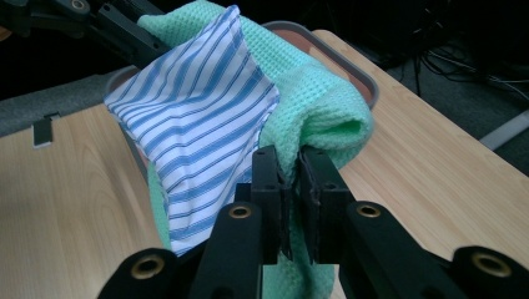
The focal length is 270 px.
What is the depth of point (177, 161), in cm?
13.2
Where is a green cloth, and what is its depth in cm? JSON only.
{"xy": [320, 118], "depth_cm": 10.5}
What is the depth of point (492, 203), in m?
0.332
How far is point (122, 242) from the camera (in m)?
0.287
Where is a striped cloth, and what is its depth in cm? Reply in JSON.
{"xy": [191, 109], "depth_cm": 15.4}
